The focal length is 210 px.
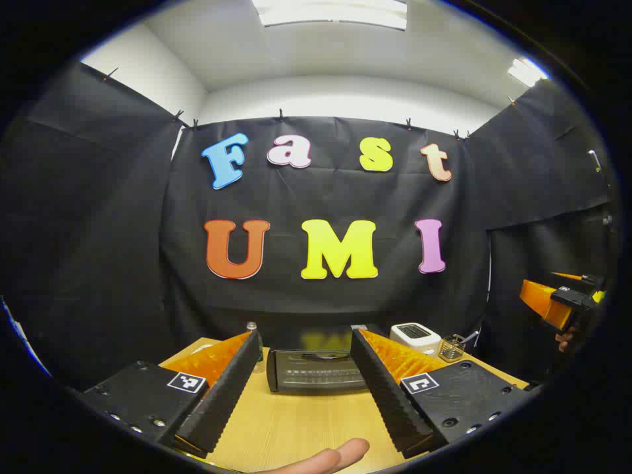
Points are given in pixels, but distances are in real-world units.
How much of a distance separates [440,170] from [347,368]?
1099 mm

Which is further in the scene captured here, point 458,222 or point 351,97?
point 351,97

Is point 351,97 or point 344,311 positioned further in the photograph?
point 351,97

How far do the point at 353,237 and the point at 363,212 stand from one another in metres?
0.15

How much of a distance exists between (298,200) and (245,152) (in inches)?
16.02

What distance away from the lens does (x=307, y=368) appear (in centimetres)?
38.0

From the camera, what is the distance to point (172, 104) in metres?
0.93

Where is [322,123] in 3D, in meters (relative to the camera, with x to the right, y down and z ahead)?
(0.039, -0.705, 0.997)

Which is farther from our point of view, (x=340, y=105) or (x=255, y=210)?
(x=340, y=105)

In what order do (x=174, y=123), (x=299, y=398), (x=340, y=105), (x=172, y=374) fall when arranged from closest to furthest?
(x=172, y=374), (x=299, y=398), (x=174, y=123), (x=340, y=105)

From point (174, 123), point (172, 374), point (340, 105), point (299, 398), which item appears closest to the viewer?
point (172, 374)

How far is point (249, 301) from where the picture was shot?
777 mm

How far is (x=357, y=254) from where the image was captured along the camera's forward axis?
853 millimetres

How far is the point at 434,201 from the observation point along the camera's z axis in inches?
35.53

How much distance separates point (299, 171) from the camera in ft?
3.08

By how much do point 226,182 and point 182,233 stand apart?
13.05 inches

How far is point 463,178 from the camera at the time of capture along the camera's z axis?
89.7cm

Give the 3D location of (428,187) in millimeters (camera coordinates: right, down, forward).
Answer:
(560, -283, 916)

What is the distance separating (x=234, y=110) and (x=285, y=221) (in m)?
1.10

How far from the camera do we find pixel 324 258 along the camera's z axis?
33.26 inches

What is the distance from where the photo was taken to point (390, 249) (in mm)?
862

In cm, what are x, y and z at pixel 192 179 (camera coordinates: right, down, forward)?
(-58.6, -31.7, 84.6)

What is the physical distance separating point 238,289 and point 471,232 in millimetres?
1101
